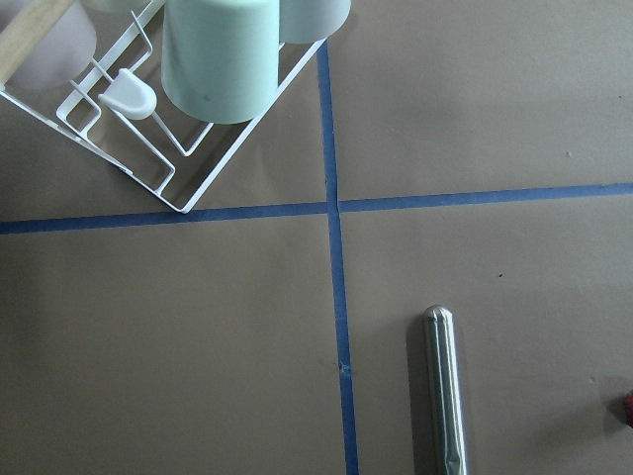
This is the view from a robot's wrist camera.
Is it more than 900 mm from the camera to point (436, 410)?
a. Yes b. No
b
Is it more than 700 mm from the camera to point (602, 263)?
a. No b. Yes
a
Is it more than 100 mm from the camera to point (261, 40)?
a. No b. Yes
b
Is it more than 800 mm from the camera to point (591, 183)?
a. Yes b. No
b
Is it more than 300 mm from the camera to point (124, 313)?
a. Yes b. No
a
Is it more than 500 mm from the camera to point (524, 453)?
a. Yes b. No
b
